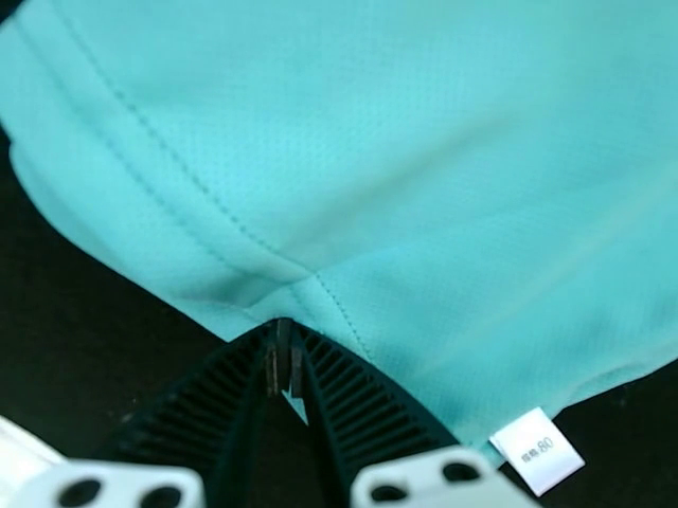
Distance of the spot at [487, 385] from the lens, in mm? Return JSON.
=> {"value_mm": 140}
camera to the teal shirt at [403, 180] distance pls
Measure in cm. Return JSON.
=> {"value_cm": 11.6}
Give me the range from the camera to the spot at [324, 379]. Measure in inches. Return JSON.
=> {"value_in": 3.9}
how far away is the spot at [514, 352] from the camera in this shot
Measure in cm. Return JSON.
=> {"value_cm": 13.8}
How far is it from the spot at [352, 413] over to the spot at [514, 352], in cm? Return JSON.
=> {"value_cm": 6.8}
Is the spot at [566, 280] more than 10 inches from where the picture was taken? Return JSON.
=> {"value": false}
